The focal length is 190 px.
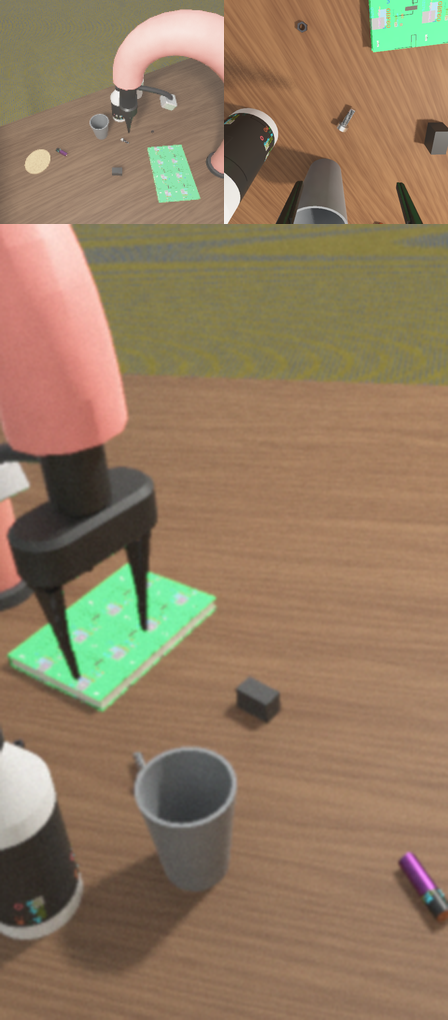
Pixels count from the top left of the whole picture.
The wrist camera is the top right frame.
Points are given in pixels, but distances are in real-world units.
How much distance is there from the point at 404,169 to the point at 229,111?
264 millimetres

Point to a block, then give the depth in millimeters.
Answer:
(437, 138), 230 millimeters

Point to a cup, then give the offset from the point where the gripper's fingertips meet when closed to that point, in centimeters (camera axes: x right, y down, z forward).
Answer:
[322,195], offset (-2.4, 4.4, 8.2)

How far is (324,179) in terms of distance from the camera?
0.236 meters

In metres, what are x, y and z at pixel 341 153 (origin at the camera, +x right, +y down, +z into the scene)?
(0.008, 0.062, 0.277)

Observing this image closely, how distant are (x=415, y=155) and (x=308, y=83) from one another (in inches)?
7.30

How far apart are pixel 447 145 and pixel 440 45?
0.124 m

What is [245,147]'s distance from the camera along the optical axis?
194 mm

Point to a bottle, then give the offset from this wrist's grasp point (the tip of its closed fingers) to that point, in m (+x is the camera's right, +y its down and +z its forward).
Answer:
(230,163), offset (-0.103, -0.004, 0.043)

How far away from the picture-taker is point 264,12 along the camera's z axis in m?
0.203

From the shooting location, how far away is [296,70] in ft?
0.745

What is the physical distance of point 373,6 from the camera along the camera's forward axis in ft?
0.596

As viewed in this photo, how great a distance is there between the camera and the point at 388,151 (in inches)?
10.66

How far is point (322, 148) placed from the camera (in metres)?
0.274

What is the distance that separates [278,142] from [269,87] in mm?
82

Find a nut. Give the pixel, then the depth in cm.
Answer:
(299,28), 20.3 cm

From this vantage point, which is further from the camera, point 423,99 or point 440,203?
point 440,203

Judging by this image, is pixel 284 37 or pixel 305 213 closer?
pixel 284 37

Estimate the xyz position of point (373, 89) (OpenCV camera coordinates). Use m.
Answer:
(0.048, -0.028, 0.232)

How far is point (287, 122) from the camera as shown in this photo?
0.848ft

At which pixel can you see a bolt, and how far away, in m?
(344, 123), 0.242 m
